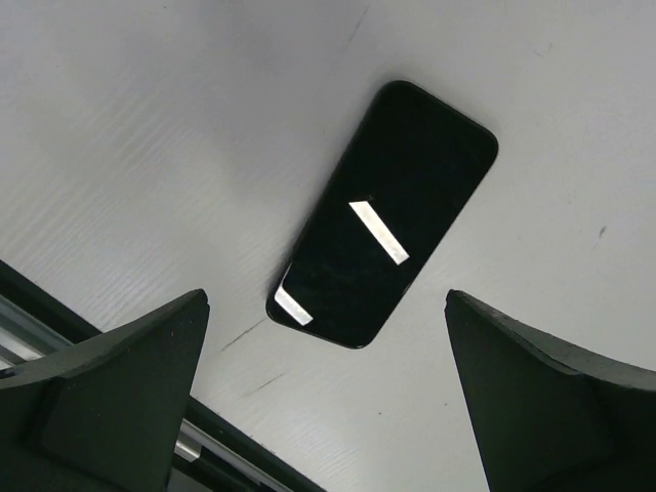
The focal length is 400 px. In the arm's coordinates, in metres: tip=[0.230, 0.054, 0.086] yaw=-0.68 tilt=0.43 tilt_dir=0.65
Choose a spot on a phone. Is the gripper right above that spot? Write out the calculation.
Phone: pixel (415, 159)
Spot straight below the gripper: (313, 226)
Error right in the image ≈ 0.053 m
Error up in the image ≈ 0.034 m
Image right, in the arm's axes = (cos(yaw), sin(yaw)) = (cos(-0.68), sin(-0.68)) = (0.778, -0.629)
Image up, in the arm's axes = (-sin(yaw), cos(yaw)) = (0.629, 0.778)
Move = error right * image right + error up * image up = 0.053 * (0.778, -0.629) + 0.034 * (0.629, 0.778) = (0.063, -0.007) m
Target = tip + move = (0.230, 0.054) + (0.063, -0.007) = (0.293, 0.047) m
Length of the move = sqrt(0.063^2 + (-0.007)^2) = 0.063 m
Lined up (within 0.02 m)? 0.063 >= 0.02, so no
